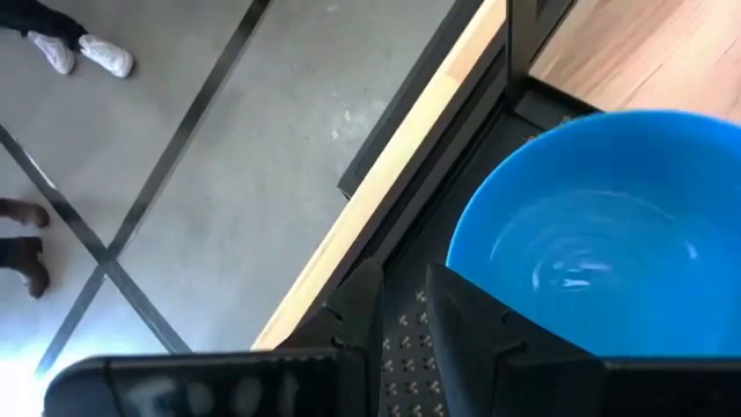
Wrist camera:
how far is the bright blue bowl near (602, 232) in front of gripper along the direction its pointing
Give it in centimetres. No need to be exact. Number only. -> 5
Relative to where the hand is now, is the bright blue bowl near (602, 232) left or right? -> right
